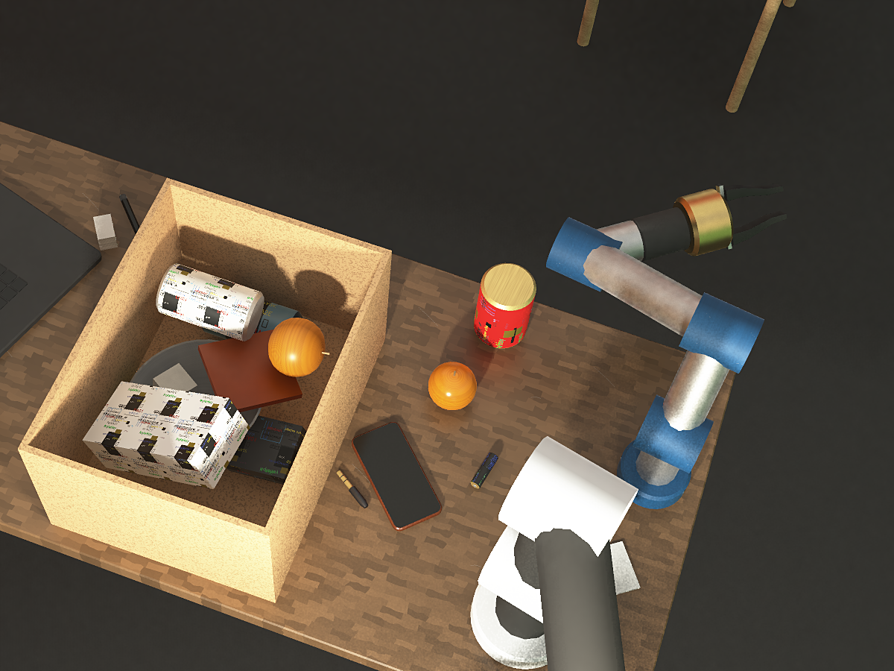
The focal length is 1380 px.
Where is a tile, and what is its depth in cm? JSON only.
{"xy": [246, 373], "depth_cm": 173.4}
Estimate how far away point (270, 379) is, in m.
1.737
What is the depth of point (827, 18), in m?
3.349
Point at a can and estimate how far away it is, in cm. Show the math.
Location: (504, 305)
Opposite edges: (477, 299), (531, 312)
Span in pixels = √((531 - 477)² + (312 - 299)²) = 56 px
Real span ≈ 7.3 cm
Distance = focal length · real span / span in pixels = 1380 · 7.3 / 56 = 179.9 cm
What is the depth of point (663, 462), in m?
1.724
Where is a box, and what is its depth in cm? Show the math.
Location: (268, 449)
Opposite edges: (254, 476), (279, 420)
Span in pixels = √((279 - 254)² + (476 - 420)²) = 61 px
Real span ≈ 7.8 cm
Distance = focal length · real span / span in pixels = 1380 · 7.8 / 61 = 176.5 cm
